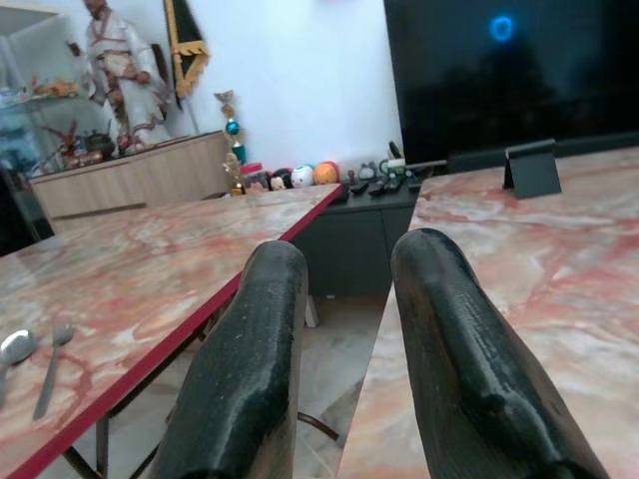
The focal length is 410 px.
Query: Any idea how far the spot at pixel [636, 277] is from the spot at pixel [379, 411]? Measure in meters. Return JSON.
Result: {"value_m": 0.270}
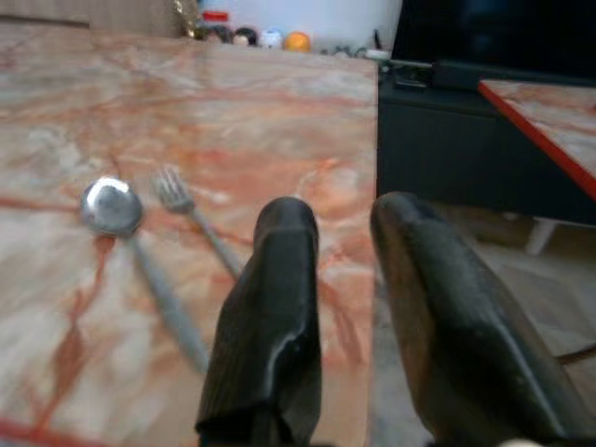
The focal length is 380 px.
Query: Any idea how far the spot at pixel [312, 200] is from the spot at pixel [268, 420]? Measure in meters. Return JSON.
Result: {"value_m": 0.279}
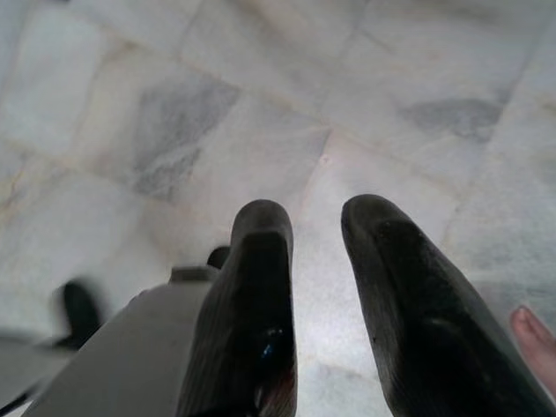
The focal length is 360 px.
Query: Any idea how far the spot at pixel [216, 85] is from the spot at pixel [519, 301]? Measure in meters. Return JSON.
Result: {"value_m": 0.691}
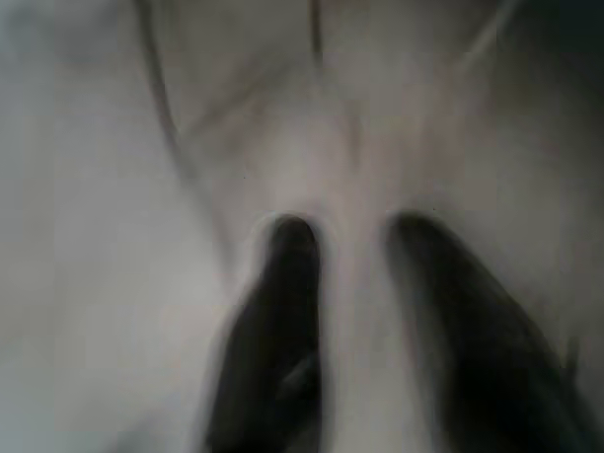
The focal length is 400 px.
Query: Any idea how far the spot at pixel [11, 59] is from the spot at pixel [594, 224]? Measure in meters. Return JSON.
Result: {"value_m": 1.469}
